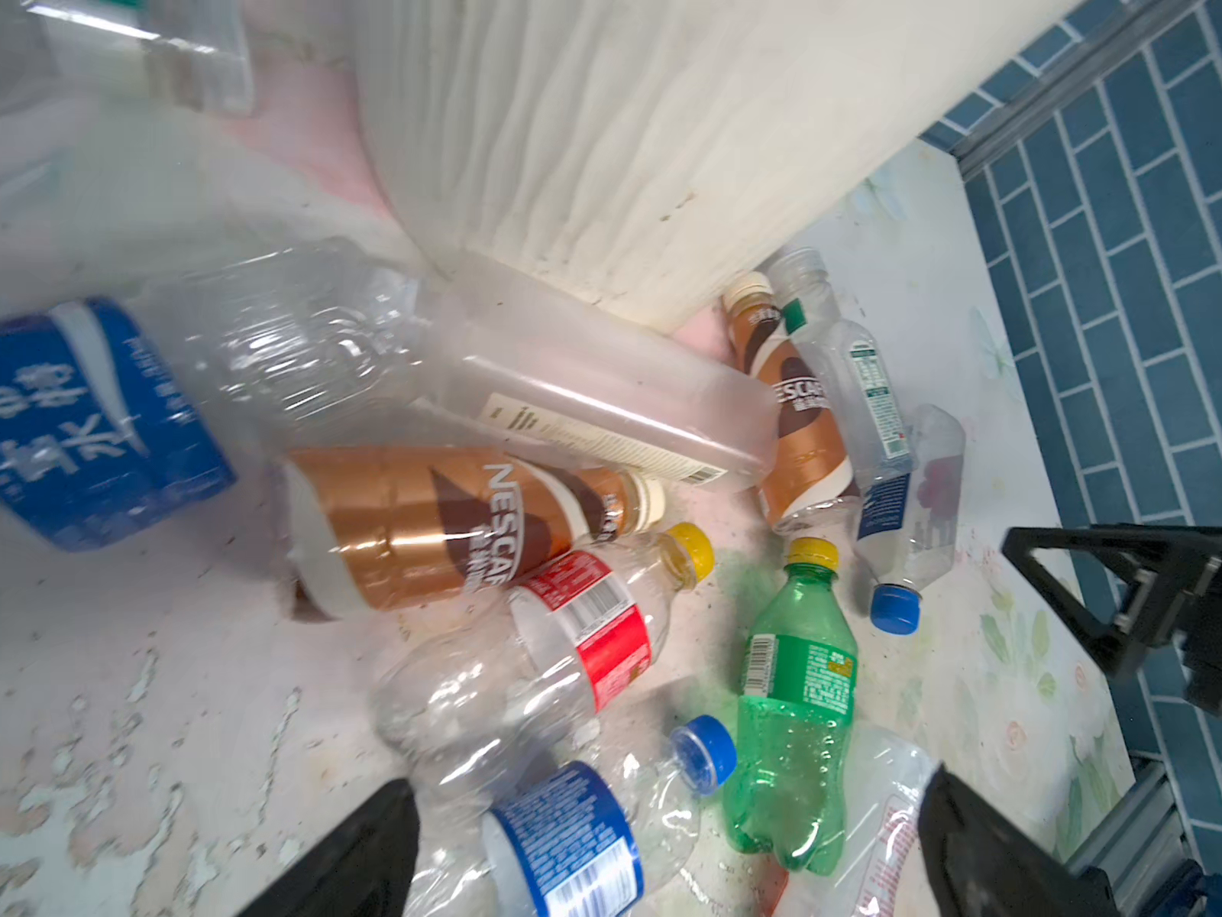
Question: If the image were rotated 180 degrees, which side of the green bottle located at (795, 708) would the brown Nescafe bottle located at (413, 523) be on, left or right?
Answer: right

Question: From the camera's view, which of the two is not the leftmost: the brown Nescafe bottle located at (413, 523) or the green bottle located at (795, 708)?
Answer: the green bottle

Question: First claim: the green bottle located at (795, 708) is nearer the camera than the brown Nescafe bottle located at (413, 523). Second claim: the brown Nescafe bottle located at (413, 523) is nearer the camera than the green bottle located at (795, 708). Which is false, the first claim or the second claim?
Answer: the first claim

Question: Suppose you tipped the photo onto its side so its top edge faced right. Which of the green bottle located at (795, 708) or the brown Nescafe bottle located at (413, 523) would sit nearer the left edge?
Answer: the green bottle

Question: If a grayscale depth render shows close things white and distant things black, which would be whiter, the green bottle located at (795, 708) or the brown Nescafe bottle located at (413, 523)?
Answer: the brown Nescafe bottle

